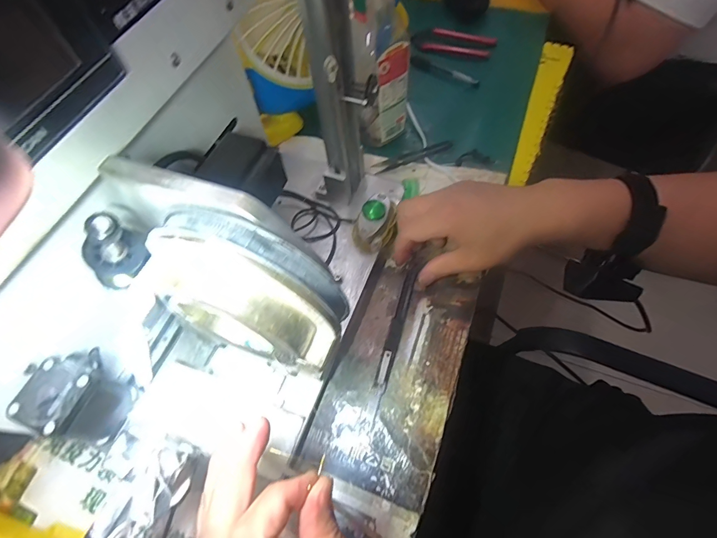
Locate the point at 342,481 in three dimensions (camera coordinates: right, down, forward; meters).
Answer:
(-0.013, 0.171, 0.307)

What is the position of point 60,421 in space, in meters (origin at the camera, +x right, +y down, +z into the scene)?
(-0.187, 0.096, 0.239)

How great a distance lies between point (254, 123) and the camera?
16.28 inches

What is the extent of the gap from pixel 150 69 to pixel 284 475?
29.7cm

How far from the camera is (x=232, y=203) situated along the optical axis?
0.188 meters

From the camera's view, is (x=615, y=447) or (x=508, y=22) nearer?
(x=615, y=447)

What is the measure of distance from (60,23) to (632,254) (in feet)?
1.397

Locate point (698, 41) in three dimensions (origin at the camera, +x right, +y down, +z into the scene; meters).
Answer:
(0.524, -0.350, 0.588)

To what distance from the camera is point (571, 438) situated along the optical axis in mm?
502

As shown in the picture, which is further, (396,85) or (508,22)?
(508,22)

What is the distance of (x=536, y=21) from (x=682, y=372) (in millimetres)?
520

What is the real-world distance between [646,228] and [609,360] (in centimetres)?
22.6

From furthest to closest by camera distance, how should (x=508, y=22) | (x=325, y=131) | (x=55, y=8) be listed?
(x=508, y=22)
(x=325, y=131)
(x=55, y=8)

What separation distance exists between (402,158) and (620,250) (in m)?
0.252

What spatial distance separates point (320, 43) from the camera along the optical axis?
0.269 metres

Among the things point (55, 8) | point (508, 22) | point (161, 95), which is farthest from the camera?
point (508, 22)

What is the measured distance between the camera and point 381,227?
0.383 m

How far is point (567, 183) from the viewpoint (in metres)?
0.336

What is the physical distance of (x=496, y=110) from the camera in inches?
19.27

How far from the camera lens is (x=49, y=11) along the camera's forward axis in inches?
6.82

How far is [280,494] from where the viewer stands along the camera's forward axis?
0.613ft

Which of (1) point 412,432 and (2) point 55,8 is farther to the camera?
(1) point 412,432

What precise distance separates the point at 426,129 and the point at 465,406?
1.249 ft
